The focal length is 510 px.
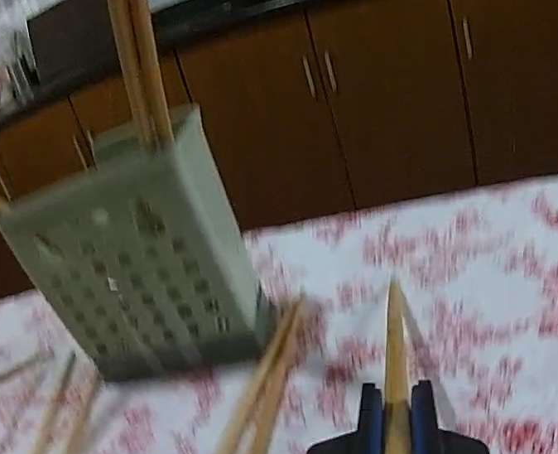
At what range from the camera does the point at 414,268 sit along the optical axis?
332 millimetres

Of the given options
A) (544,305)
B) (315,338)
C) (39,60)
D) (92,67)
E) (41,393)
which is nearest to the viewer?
(544,305)

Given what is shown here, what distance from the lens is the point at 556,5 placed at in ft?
3.783

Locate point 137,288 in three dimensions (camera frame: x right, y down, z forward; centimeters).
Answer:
(-8.3, 3.4, 28.6)

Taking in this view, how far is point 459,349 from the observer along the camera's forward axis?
25.8cm

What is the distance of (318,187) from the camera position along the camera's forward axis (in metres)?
1.536

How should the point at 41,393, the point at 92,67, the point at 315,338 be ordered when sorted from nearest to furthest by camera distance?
the point at 315,338
the point at 41,393
the point at 92,67

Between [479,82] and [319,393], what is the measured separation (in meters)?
1.268

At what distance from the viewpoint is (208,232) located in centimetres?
26.5

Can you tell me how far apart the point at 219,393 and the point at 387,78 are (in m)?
1.210

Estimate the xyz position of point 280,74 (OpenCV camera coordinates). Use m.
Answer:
(-0.009, -0.419, 1.371)

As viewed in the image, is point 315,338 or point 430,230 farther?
point 430,230

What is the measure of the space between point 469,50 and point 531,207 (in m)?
1.076

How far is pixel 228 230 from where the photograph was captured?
29.3cm

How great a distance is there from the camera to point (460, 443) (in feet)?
0.289

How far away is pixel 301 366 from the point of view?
287mm

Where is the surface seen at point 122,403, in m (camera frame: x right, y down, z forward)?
(-0.107, 0.111, 0.311)

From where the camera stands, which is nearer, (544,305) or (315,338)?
(544,305)

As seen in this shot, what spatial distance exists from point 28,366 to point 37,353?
0.053ft

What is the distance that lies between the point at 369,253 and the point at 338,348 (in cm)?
9.5

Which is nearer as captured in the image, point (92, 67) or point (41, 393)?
point (41, 393)

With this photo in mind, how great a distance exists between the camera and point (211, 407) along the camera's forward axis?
0.282m

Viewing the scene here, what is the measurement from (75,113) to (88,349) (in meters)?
1.345
